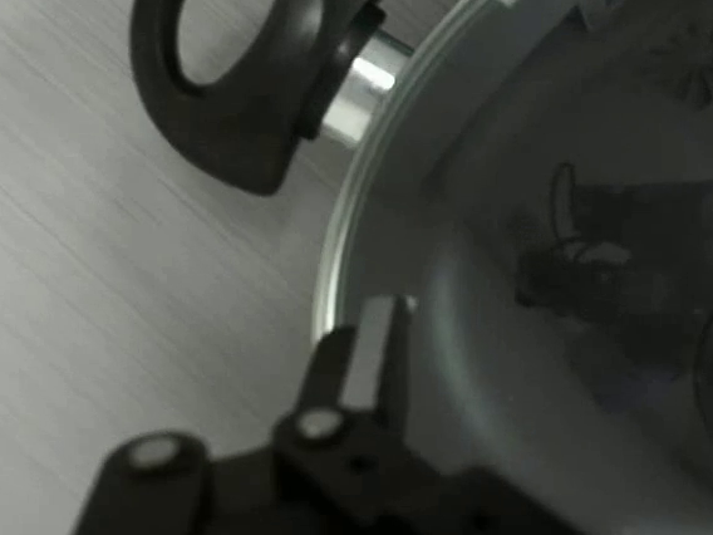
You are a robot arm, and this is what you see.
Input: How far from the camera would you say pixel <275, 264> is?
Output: 14.9in
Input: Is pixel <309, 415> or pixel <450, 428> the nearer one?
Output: Pixel <309, 415>
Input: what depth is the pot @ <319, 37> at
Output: 10.0in
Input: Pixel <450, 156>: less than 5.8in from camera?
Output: No
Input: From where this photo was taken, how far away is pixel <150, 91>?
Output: 10.3in
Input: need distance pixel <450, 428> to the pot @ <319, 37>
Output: 4.5in
